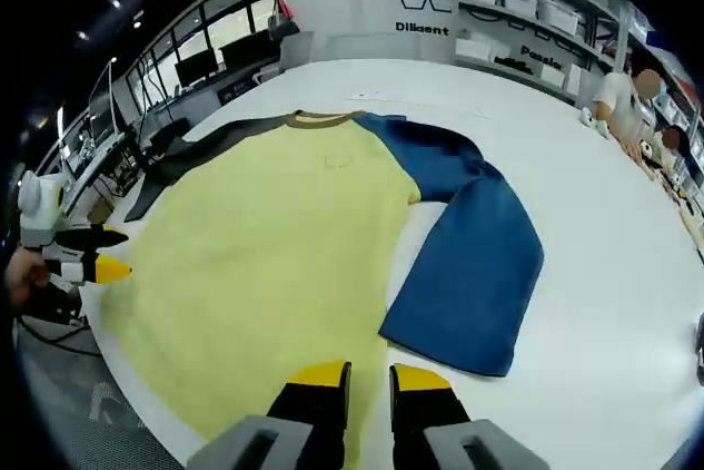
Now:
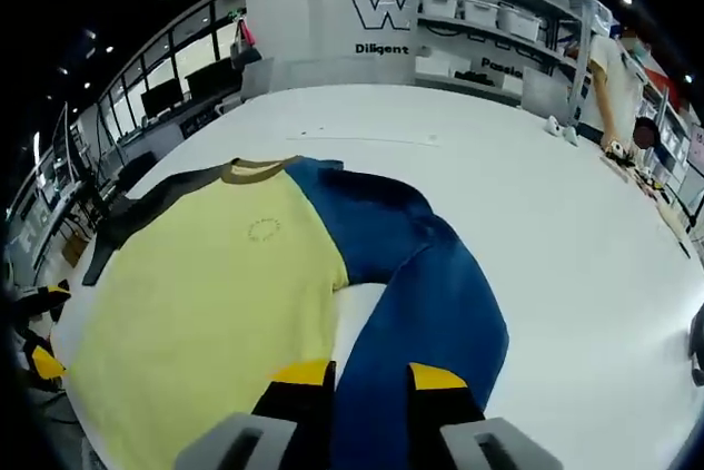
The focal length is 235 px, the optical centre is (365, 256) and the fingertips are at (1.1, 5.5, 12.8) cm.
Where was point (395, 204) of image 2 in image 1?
[454, 150]
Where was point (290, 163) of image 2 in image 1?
[356, 115]
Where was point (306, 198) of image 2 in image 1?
[377, 139]
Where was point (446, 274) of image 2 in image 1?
[495, 202]
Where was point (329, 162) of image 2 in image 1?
[393, 116]
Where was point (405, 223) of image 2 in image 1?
[462, 164]
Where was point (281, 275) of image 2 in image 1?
[359, 192]
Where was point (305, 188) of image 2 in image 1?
[375, 132]
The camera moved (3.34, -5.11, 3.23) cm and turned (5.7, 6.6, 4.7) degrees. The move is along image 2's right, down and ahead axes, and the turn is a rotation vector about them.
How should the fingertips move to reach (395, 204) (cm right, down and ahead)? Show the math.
In image 1: (454, 150)
Lens distortion: too large to triangulate
Estimated depth ≈ 21.7 cm
Right of the camera ≈ 2.9 cm
Down from the camera ≈ -4.9 cm
From the fingertips = (right, down, depth) - fingertips = (2.9, -4.9, 21.7) - (1.1, 5.5, 12.8) = (1.8, -10.4, 8.9) cm
If I closed now, would that point be between the fingertips? no
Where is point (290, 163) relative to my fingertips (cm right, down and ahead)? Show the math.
In image 1: (356, 115)
Lens distortion: too large to triangulate
Estimated depth ≈ 28.0 cm
Right of the camera ≈ -9.7 cm
Down from the camera ≈ -12.2 cm
From the fingertips = (right, down, depth) - fingertips = (-9.7, -12.2, 28.0) - (1.1, 5.5, 12.8) = (-10.8, -17.7, 15.2) cm
If I closed now, would that point be between the fingertips? no
